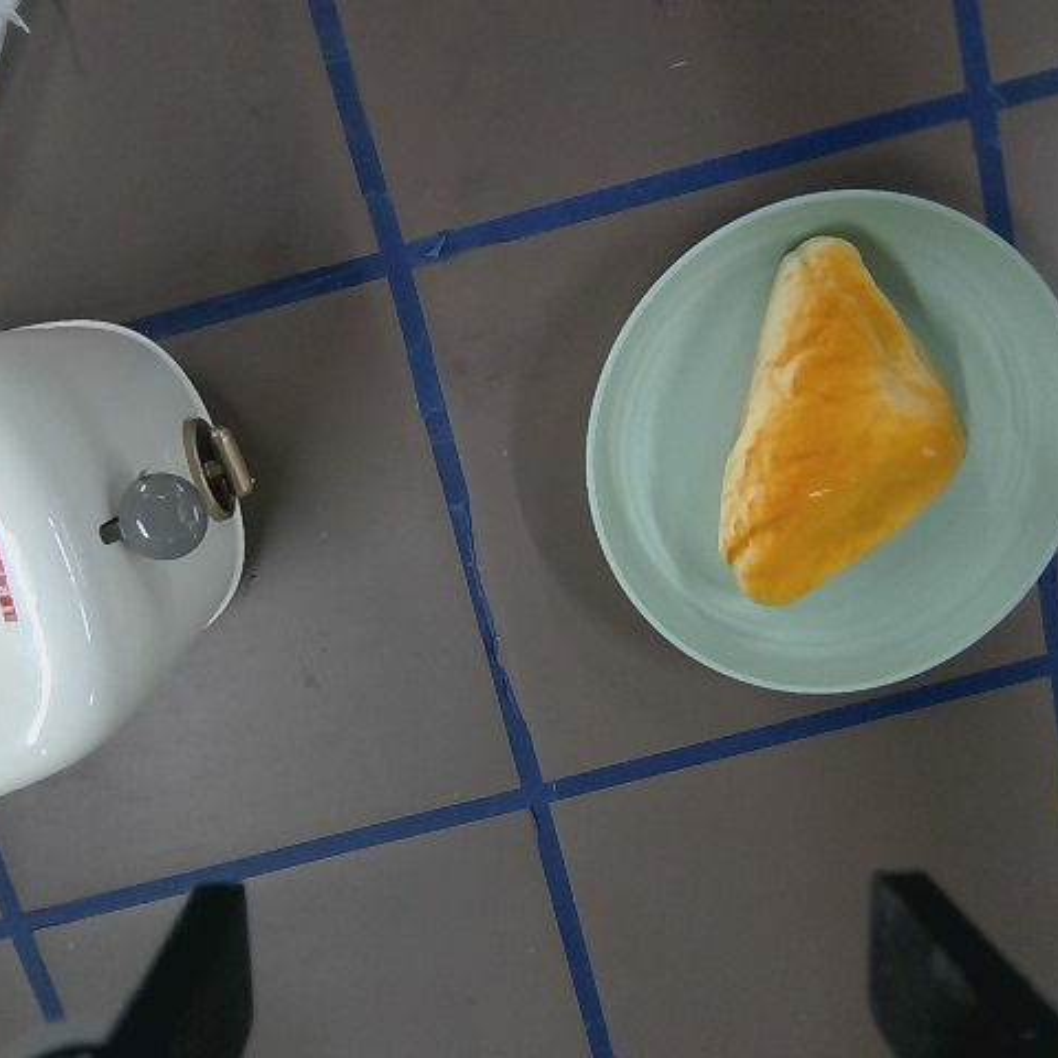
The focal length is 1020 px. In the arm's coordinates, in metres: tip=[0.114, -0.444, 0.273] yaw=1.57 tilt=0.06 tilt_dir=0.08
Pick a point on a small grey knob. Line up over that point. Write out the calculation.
Small grey knob: pixel (159, 519)
Spot straight below the gripper: (503, 565)
Offset right in the image ≈ -0.098 m
Offset up in the image ≈ 0.044 m
Image right, in the arm's axes = (cos(yaw), sin(yaw)) = (cos(1.57), sin(1.57)) = (0.001, 1.000)
Image up, in the arm's axes = (-sin(yaw), cos(yaw)) = (-1.000, 0.001)
Move = offset right × image right + offset up × image up = -0.098 × (0.001, 1.000) + 0.044 × (-1.000, 0.001) = (-0.044, -0.098) m
Target = tip + move = (0.114, -0.444) + (-0.044, -0.098) = (0.070, -0.542) m
Length of the move = √((-0.044)² + (-0.098)²) = 0.107 m
Lined up before the move (within 0.02 m)? 0.107 ≥ 0.02, so no
